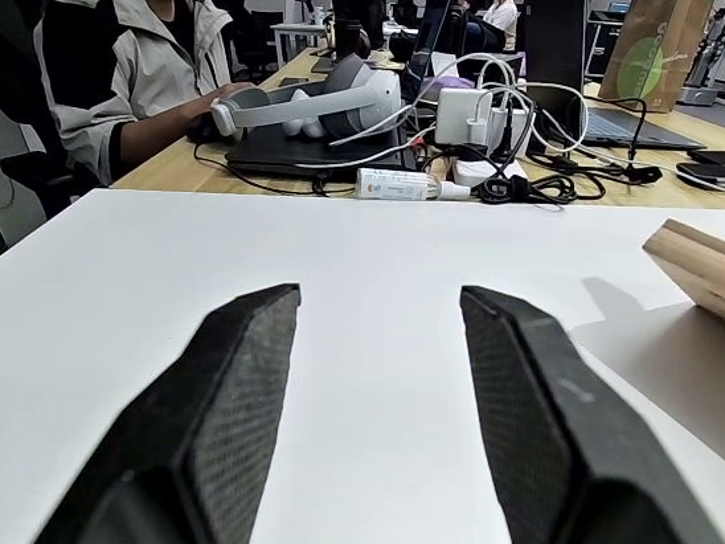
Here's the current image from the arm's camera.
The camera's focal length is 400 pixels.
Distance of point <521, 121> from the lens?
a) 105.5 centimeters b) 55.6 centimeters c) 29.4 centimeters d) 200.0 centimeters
b
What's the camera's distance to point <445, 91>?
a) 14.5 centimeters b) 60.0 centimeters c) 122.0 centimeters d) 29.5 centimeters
b
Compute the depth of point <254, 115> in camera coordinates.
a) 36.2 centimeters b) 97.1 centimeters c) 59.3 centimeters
c
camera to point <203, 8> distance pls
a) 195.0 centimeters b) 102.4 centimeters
b
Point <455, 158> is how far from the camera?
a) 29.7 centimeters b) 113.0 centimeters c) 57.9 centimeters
c
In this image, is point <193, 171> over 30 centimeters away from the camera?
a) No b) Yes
b
